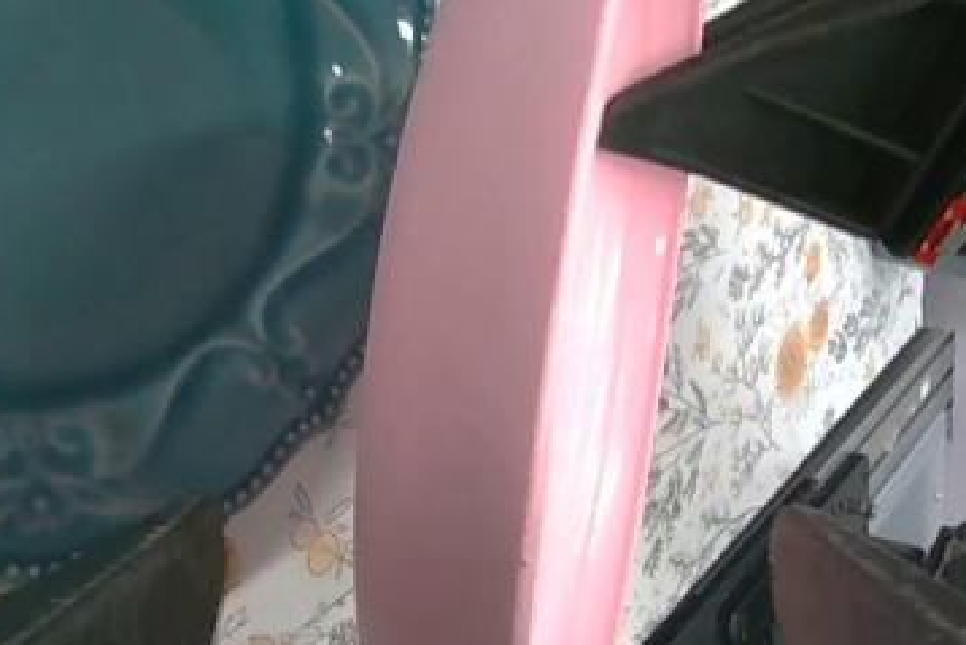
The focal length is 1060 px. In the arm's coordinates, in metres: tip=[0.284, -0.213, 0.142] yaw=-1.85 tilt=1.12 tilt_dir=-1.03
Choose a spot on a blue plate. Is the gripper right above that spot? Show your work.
Blue plate: pixel (44, 22)
Going straight down, the gripper lands at: (59, 434)
Gap right in the picture ~ 0.005 m
Gap up in the picture ~ 0.080 m
Picture right, in the arm's axes = (cos(yaw), sin(yaw)) = (cos(-1.85), sin(-1.85)) = (-0.276, -0.961)
Picture up, in the arm's axes = (-sin(yaw), cos(yaw)) = (0.961, -0.276)
Move = gap right * picture right + gap up * picture up = 0.005 * (-0.276, -0.961) + 0.080 * (0.961, -0.276) = (0.075, -0.027) m
Goal = tip + move = (0.284, -0.213) + (0.075, -0.027) = (0.359, -0.240) m
Length of the move = sqrt(0.075**2 + (-0.027)**2) = 0.080 m
Lined up (within 0.02 m)? 0.080 >= 0.02, so no
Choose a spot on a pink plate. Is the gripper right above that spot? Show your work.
Pink plate: pixel (530, 238)
Going straight down, the gripper lands at: (59, 434)
Gap right in the picture ~ -0.022 m, after correcting for the viewing angle (in raw pixels, the point is right of the landing spot)
Gap up in the picture ~ 0.041 m
Picture right, in the arm's axes = (cos(yaw), sin(yaw)) = (cos(-1.85), sin(-1.85)) = (-0.276, -0.961)
Picture up, in the arm's axes = (-sin(yaw), cos(yaw)) = (0.961, -0.276)
Move = gap right * picture right + gap up * picture up = -0.022 * (-0.276, -0.961) + 0.041 * (0.961, -0.276) = (0.045, 0.010) m
Goal = tip + move = (0.284, -0.213) + (0.045, 0.010) = (0.329, -0.203) m
Length of the move = sqrt(0.045**2 + 0.010**2) = 0.046 m
Lined up (within 0.02 m)? 0.046 >= 0.02, so no
